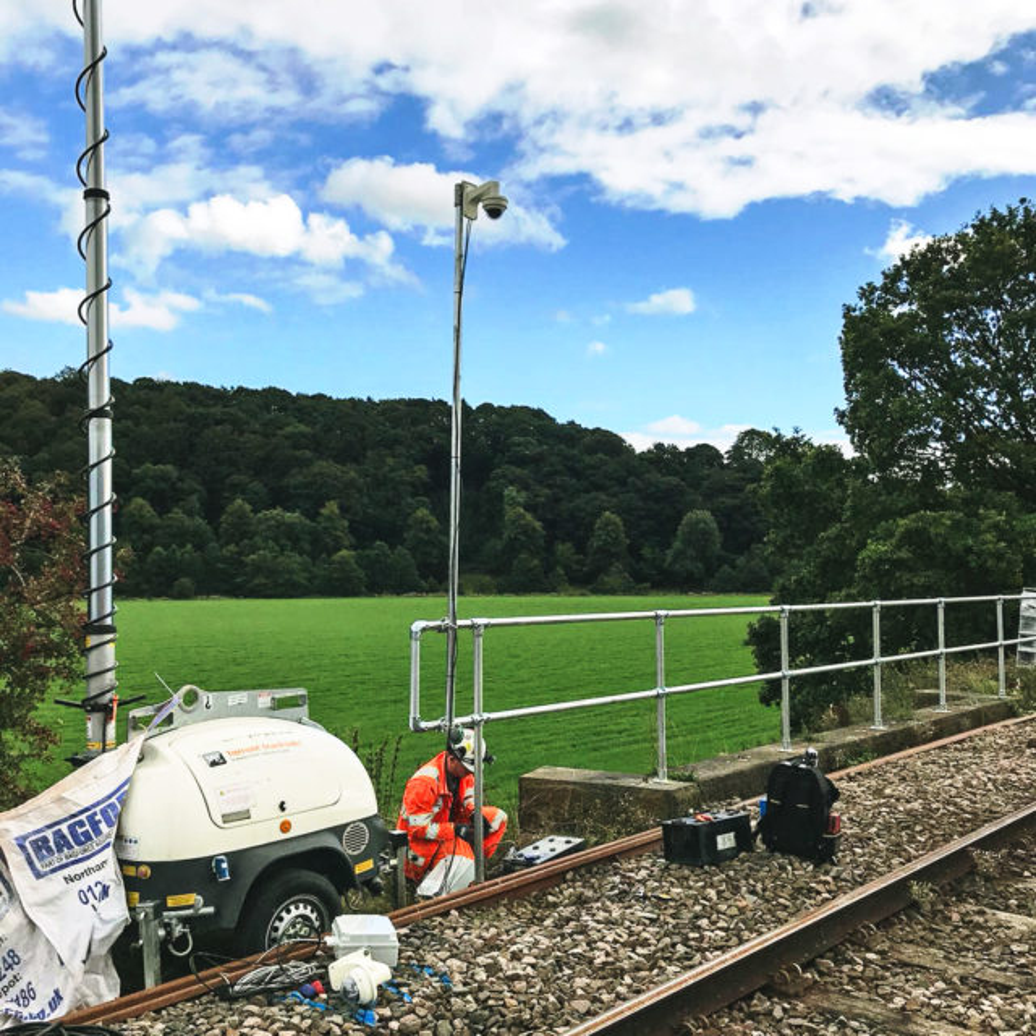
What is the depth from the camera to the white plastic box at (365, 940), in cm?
430.9
